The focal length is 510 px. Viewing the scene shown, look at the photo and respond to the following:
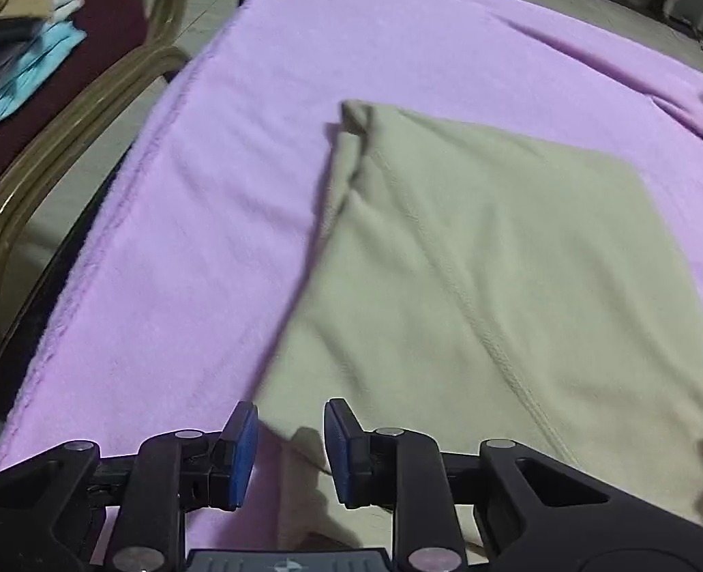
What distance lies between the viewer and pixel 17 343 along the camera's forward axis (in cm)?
20.2

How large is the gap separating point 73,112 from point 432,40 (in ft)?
1.003

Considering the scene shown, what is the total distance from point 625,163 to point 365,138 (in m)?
0.201

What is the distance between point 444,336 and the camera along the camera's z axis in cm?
20.4

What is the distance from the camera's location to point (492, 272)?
0.764ft

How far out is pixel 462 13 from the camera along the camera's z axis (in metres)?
0.467

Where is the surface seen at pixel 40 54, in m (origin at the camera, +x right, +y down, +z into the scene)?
(-0.185, -0.144, 0.243)

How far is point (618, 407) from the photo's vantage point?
20.8 cm

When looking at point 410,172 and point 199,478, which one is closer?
point 199,478

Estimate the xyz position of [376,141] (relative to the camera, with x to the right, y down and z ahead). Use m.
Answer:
(0.014, -0.076, 0.263)

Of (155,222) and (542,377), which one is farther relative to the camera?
(155,222)

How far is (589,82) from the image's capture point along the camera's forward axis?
419 mm

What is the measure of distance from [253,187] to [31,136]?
5.56 inches

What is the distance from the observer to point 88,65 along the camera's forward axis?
29.0cm

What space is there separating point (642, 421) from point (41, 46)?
387 mm

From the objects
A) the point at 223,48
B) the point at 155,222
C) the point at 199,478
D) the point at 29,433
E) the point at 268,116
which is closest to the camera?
the point at 199,478

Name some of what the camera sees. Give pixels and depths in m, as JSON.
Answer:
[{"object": "beige garment", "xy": [478, 260], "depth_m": 0.234}, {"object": "purple blanket", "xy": [260, 95], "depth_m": 0.327}]

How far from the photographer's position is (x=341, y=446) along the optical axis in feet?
0.372
